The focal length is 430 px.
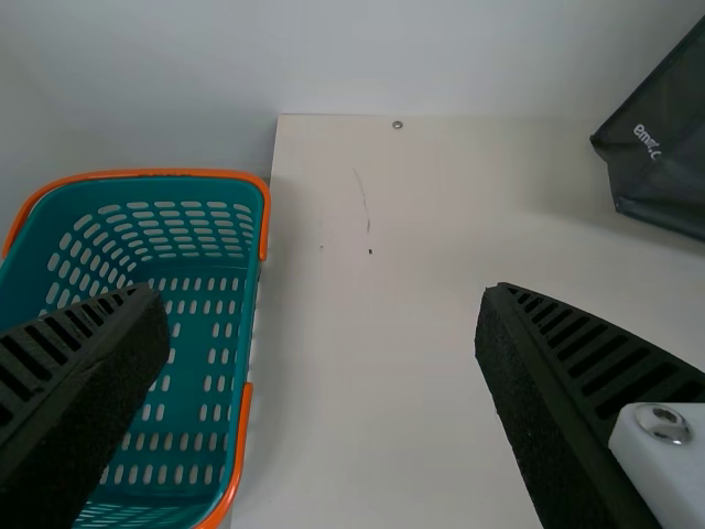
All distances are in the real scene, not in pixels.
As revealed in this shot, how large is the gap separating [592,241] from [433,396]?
0.280 metres

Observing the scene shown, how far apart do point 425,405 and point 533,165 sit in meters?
0.354

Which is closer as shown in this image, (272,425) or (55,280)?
(272,425)

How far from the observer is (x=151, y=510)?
43.0 cm

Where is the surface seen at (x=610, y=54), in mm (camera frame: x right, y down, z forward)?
(324, -255, 534)

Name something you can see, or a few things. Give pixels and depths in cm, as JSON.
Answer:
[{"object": "teal basket", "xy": [209, 174], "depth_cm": 51.9}]

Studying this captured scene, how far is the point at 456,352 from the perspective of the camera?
458 millimetres

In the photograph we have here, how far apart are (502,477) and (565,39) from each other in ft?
1.641

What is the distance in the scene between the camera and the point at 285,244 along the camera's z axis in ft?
1.709

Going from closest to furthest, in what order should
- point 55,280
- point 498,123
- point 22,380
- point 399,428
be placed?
point 22,380 → point 399,428 → point 55,280 → point 498,123

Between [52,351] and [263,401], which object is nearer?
[52,351]

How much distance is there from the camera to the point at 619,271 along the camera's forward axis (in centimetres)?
50.6

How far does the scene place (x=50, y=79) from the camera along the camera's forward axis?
566 millimetres

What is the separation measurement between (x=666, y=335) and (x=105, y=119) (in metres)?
0.784

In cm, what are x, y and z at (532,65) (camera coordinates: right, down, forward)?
(23.1, -24.7, 54.8)

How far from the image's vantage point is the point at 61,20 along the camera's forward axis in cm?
49.7

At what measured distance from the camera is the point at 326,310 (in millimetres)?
480

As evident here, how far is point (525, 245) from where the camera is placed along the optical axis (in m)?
0.522
